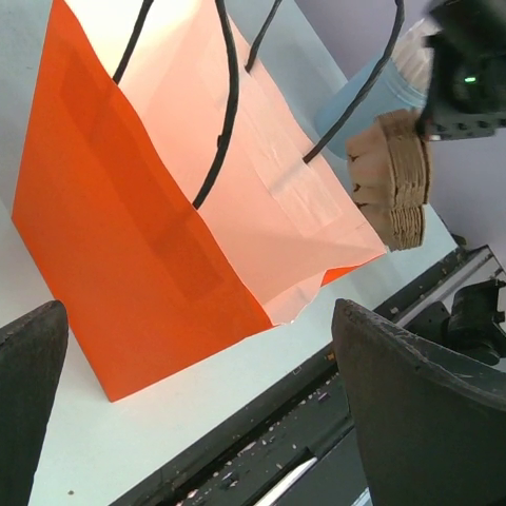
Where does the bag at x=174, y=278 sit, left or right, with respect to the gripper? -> left
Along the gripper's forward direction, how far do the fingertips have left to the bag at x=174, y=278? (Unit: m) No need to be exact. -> 0.07
